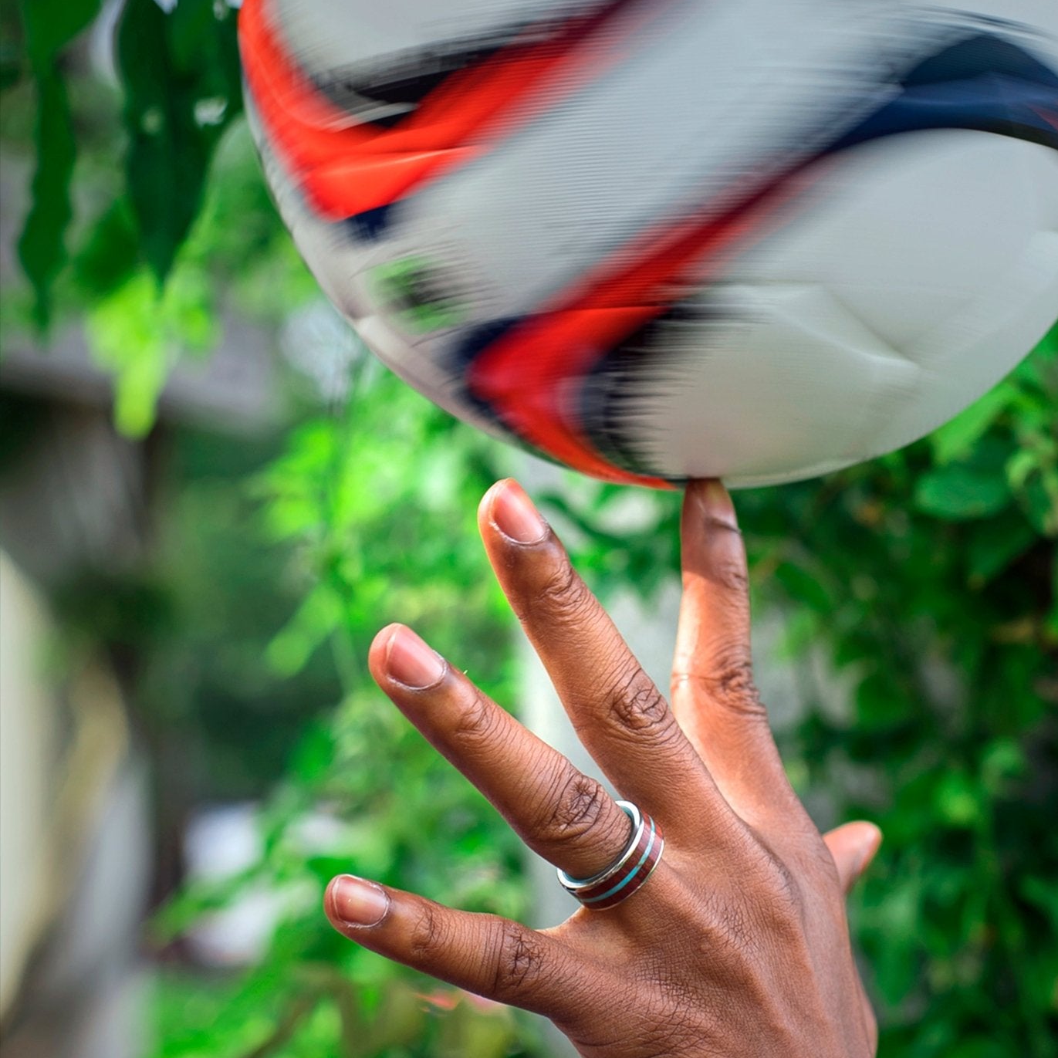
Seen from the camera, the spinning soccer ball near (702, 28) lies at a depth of 34.8 cm.
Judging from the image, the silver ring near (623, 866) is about 2.5 cm long.
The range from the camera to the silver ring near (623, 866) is 38.3 cm.
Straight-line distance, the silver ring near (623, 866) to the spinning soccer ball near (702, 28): 19.3 cm.
